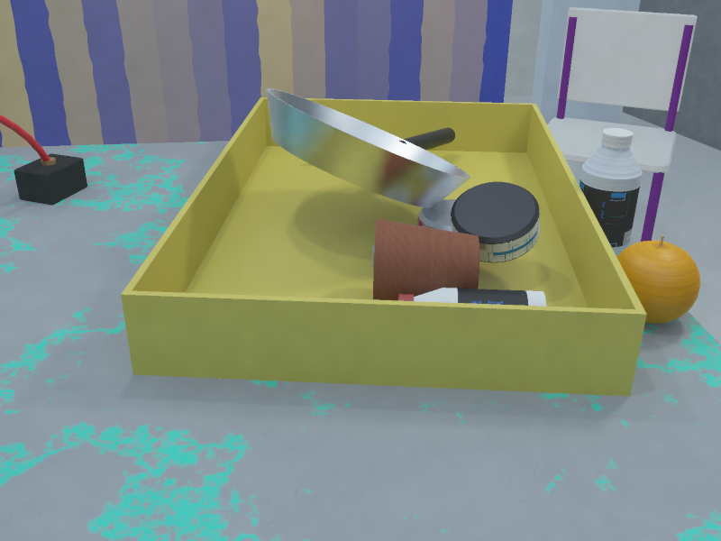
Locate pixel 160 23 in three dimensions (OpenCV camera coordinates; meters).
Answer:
(-0.310, -0.383, 1.193)

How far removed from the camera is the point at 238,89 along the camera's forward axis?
1253mm

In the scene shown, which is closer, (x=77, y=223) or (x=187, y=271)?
(x=187, y=271)

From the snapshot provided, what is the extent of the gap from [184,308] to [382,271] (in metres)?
0.176

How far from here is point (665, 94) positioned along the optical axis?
2.673m

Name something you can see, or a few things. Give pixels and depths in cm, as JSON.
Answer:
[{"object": "can", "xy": [498, 220], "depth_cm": 73.1}, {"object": "bottle", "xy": [613, 186], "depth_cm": 78.6}, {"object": "pan", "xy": [363, 155], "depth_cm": 73.1}, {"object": "cup", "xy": [422, 260], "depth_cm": 67.5}]

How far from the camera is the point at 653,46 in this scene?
2.625 metres

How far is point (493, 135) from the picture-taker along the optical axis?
1125 millimetres

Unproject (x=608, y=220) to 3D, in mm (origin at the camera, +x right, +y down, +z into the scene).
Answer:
(259, -52, 803)

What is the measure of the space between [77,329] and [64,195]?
13.10 inches

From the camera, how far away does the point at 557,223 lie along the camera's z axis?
0.888 m

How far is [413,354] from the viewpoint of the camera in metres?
0.603

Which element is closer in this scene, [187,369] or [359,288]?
[187,369]

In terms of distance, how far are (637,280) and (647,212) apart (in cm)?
194.1

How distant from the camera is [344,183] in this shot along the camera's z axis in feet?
3.334

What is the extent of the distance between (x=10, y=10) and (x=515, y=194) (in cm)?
85.4

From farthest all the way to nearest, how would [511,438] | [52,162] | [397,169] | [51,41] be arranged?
[51,41], [52,162], [397,169], [511,438]

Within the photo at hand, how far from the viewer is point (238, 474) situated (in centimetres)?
52.5
